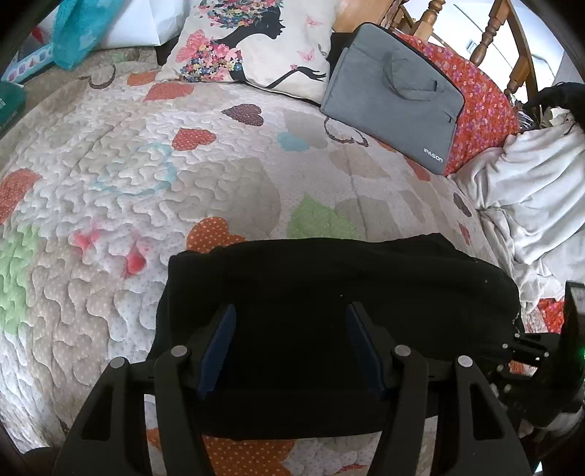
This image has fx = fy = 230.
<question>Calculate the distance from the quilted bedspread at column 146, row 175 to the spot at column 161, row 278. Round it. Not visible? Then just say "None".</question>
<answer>12 cm</answer>
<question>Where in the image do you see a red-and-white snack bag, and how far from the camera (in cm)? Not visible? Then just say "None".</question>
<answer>None</answer>
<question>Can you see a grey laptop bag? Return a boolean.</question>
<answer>true</answer>
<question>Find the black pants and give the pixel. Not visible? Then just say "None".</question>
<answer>column 329, row 286</answer>
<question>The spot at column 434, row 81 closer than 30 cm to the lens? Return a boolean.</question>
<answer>false</answer>
